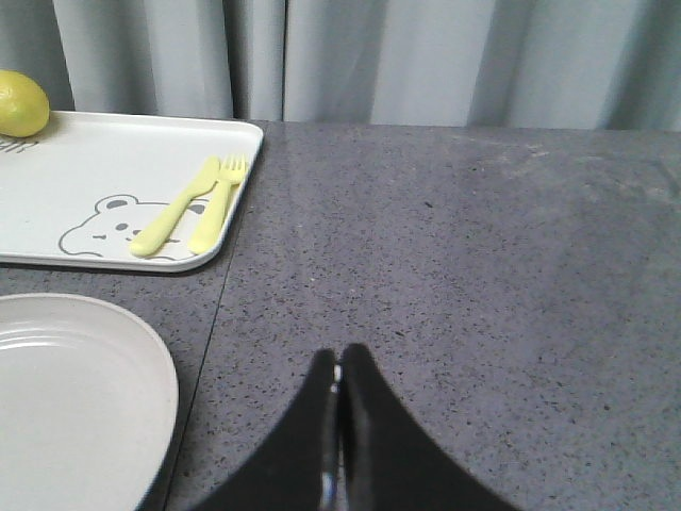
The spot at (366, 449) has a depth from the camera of 2.9 inches.
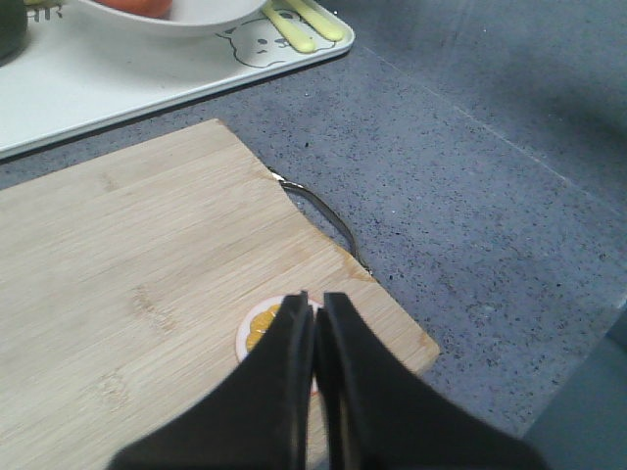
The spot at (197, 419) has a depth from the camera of 2.7 inches.
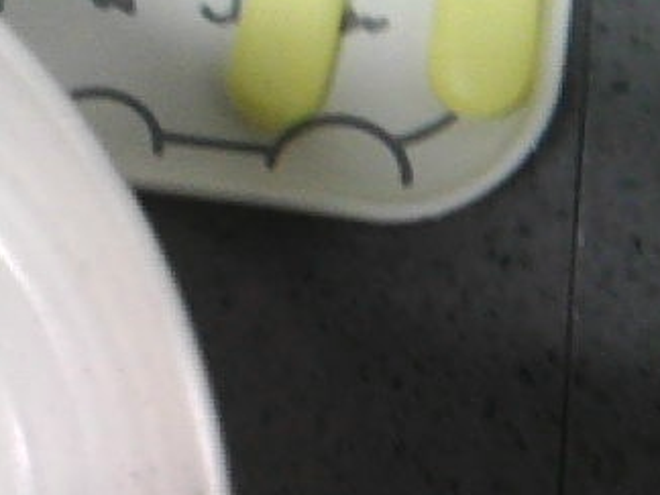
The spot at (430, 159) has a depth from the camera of 8.7 inches.
